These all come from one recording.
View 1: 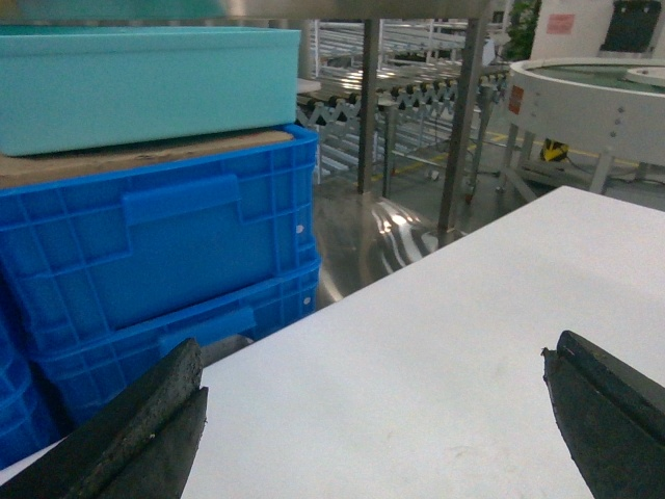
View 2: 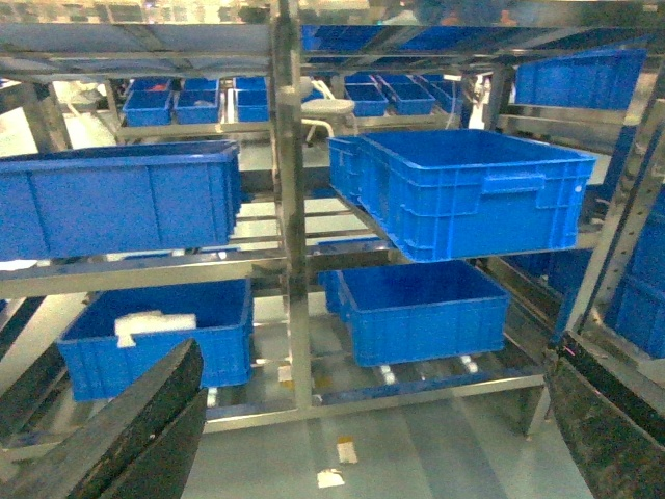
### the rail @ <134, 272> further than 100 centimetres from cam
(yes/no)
No

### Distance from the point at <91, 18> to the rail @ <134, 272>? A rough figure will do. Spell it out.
Thirty-nine centimetres

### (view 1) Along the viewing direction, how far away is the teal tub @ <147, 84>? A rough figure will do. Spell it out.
Forty-one centimetres

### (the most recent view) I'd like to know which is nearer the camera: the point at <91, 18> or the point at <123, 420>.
The point at <123, 420>

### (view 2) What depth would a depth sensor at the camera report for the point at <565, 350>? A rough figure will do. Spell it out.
Ten centimetres

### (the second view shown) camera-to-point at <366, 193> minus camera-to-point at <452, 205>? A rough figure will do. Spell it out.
Thirty-three centimetres

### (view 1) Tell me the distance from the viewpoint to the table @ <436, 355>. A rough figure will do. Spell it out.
Forty-six centimetres

